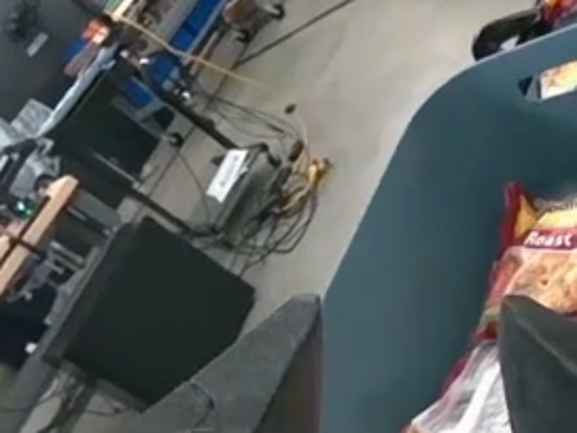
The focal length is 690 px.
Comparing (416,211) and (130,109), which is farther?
(130,109)

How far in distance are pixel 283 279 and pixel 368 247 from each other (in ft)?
7.671

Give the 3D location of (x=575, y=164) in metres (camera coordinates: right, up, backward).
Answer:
(0.195, 0.035, -0.450)

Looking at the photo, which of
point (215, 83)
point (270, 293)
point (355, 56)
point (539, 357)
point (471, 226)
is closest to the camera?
point (539, 357)

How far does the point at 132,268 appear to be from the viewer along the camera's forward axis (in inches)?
102.22

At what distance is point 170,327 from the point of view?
2636 millimetres

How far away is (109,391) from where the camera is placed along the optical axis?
100.65 inches

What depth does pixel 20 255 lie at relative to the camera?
2.720 meters

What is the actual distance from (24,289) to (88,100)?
0.898 metres

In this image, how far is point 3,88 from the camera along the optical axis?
10.219ft

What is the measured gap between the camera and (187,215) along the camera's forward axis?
3.839 metres

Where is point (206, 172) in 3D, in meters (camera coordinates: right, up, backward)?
(-0.462, 0.252, -4.026)

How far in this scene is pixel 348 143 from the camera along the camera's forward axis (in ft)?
9.982

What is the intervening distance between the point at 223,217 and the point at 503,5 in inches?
66.67

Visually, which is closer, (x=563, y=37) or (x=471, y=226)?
(x=563, y=37)

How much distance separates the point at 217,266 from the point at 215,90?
6.574 feet

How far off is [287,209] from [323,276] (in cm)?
68.8

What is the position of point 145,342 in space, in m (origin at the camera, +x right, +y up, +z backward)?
(-0.518, -0.461, -2.580)

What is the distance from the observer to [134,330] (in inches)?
100.94

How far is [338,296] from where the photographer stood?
416 millimetres

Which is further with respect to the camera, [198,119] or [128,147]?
[128,147]

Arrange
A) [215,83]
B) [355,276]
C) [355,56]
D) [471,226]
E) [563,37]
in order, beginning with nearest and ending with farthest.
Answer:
[563,37], [355,276], [471,226], [355,56], [215,83]

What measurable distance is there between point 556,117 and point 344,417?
0.231 meters
